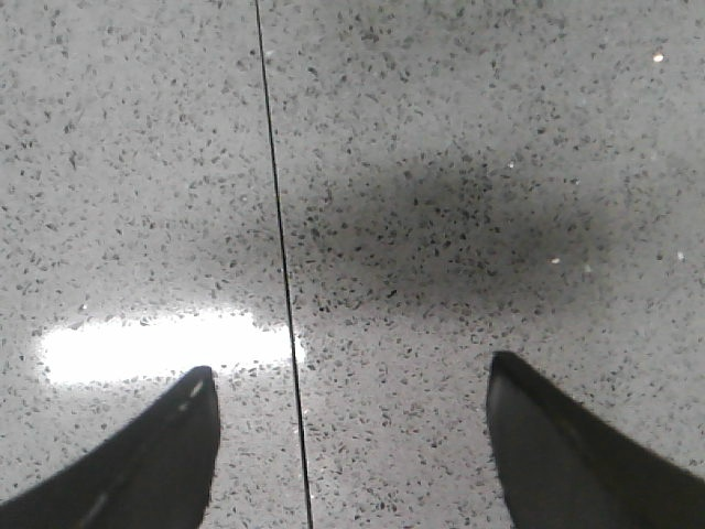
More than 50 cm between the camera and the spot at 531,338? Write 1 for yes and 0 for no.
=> 0
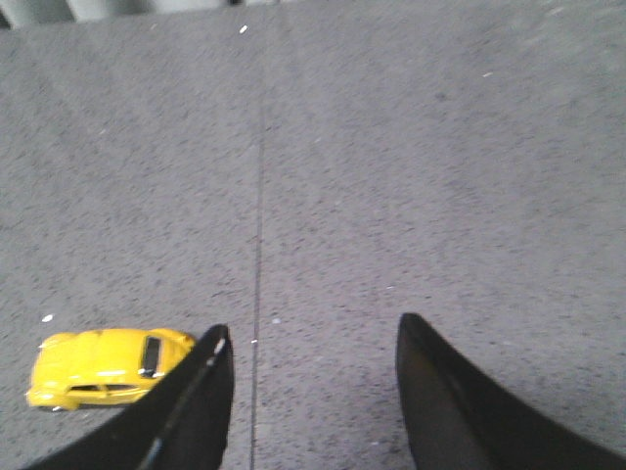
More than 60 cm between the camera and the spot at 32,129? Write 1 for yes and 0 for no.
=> 0
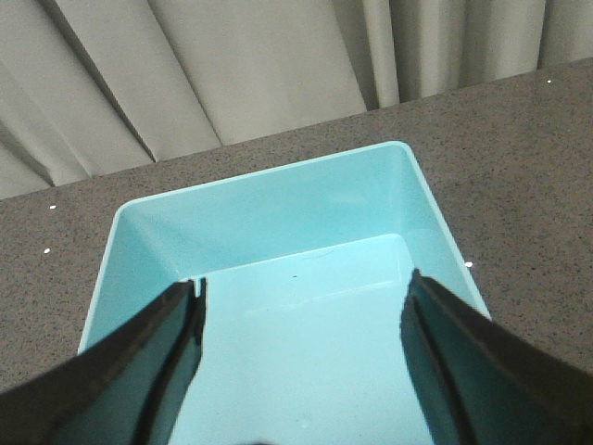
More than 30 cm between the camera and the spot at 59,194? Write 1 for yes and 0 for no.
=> 1
